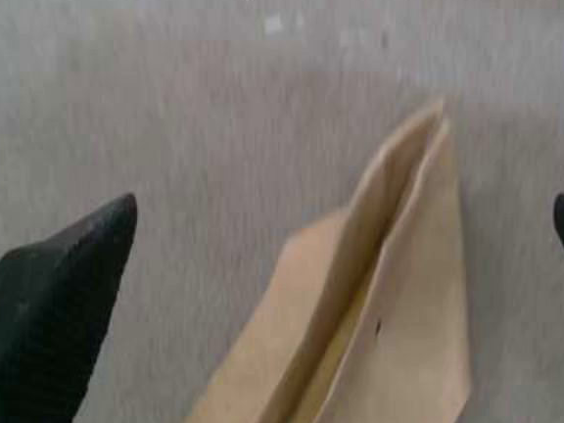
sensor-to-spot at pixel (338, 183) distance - 24.1 centimetres
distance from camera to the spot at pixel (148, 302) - 25.8 centimetres
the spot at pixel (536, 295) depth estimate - 22.1 centimetres
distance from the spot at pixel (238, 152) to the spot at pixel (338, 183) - 5.6 centimetres
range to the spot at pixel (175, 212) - 26.4 centimetres
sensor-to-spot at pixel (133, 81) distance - 26.5 centimetres
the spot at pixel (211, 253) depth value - 25.3 centimetres
